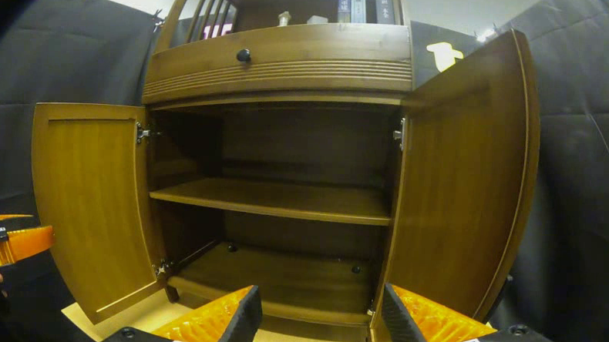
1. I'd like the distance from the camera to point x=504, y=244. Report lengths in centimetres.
9.4 centimetres
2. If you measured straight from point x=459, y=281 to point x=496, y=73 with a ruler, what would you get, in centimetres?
16.2 centimetres
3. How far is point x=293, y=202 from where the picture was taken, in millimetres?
476 millimetres
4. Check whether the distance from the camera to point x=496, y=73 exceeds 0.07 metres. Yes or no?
yes
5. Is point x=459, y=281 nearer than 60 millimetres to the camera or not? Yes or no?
no
